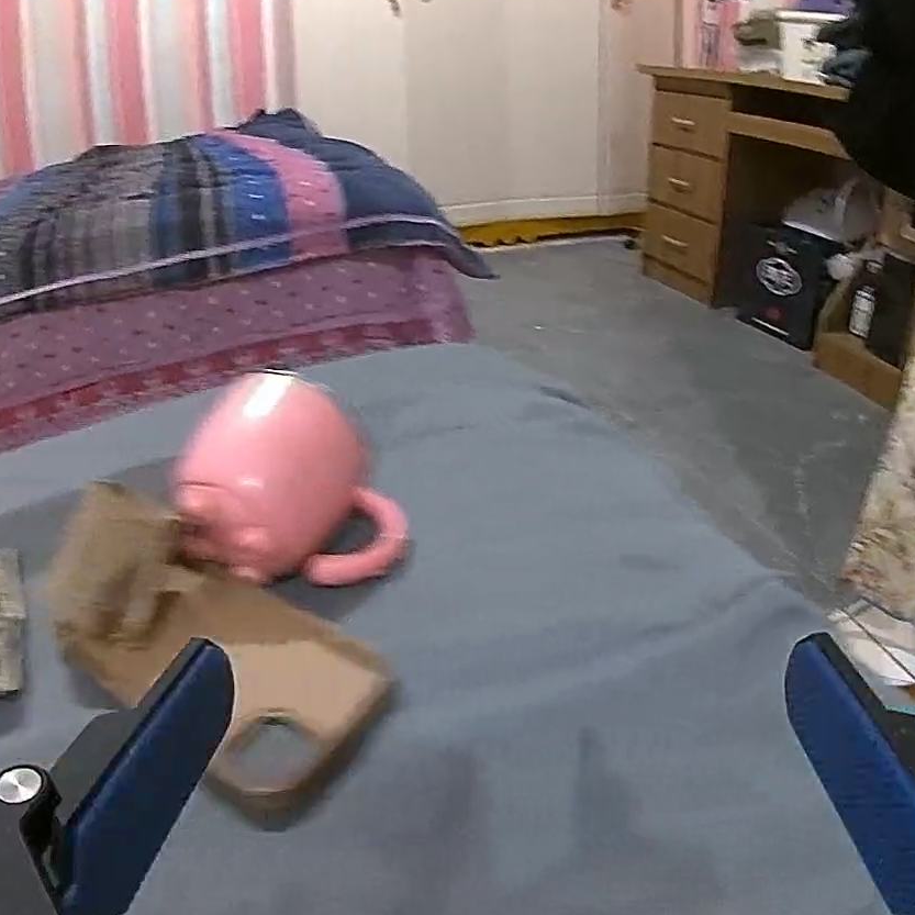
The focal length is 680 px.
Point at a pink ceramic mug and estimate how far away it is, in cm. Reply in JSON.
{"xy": [270, 472], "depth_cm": 26.1}
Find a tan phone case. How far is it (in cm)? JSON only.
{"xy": [313, 685], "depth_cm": 23.1}
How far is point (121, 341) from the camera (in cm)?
89.6
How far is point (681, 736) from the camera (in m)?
0.215
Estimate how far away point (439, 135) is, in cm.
226.4
